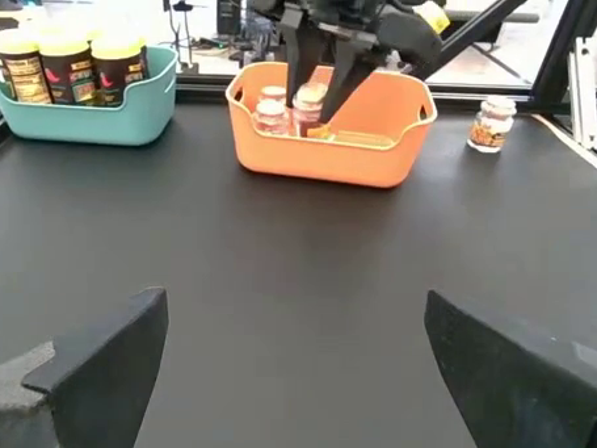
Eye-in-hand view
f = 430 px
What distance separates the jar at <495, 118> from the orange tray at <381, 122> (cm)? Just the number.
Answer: 13.1
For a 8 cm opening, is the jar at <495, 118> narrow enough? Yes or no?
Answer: yes
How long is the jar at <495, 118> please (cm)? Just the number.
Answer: 6.6
